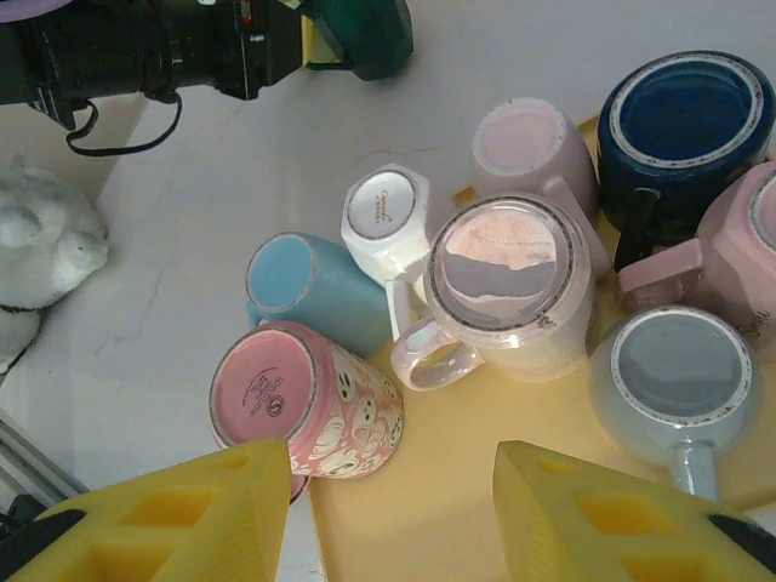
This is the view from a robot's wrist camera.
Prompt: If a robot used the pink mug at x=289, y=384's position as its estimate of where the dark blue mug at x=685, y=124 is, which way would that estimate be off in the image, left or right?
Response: Left

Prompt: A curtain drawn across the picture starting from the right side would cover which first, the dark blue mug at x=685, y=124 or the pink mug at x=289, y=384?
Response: The dark blue mug

